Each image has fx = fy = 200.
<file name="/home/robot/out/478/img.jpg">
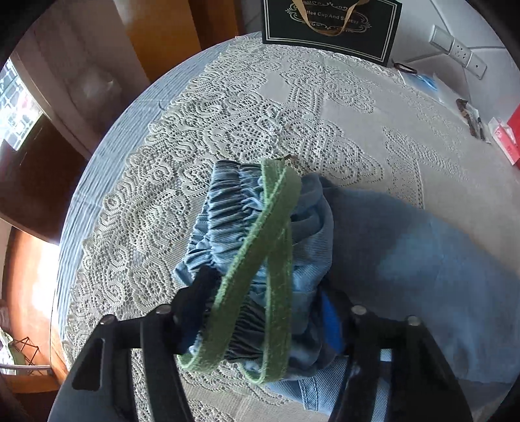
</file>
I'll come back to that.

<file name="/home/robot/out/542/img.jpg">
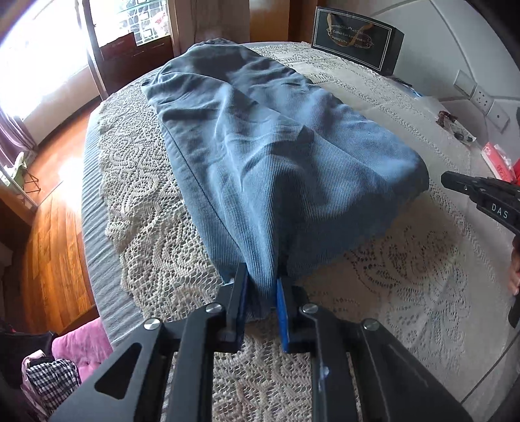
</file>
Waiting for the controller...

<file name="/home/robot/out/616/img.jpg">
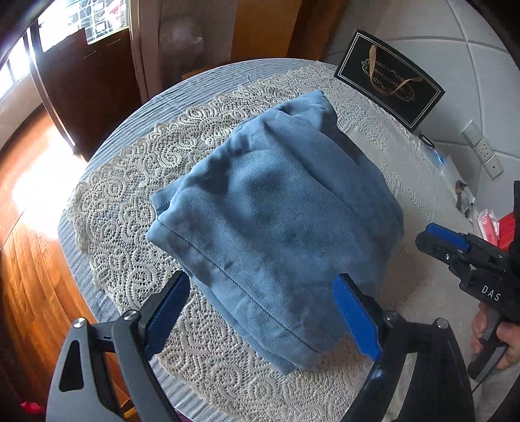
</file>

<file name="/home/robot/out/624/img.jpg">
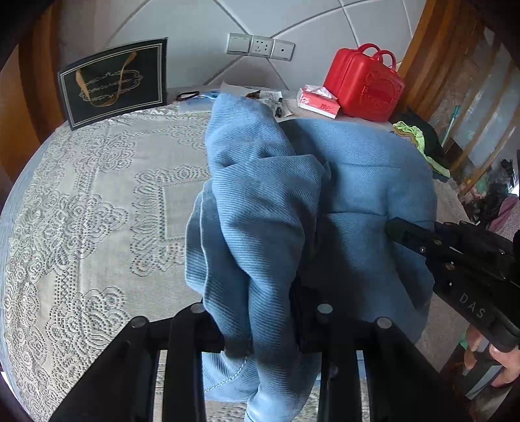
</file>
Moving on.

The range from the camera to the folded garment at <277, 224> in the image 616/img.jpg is 0.170 m.
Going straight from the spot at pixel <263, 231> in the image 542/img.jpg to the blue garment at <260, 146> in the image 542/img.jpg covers 0.062 m.
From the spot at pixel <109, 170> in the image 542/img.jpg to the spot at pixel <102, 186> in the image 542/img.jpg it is 0.027 m.
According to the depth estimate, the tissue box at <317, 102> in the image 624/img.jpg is 0.498 m from the camera.
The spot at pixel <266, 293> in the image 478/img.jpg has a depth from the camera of 0.085 m.
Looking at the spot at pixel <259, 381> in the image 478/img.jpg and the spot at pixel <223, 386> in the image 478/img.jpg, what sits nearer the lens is the spot at pixel <259, 381> in the image 478/img.jpg.
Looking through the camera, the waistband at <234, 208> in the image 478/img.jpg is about 0.105 m away.
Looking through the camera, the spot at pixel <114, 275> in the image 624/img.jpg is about 0.180 m away.
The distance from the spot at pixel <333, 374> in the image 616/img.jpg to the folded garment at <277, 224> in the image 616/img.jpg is 0.185 m.
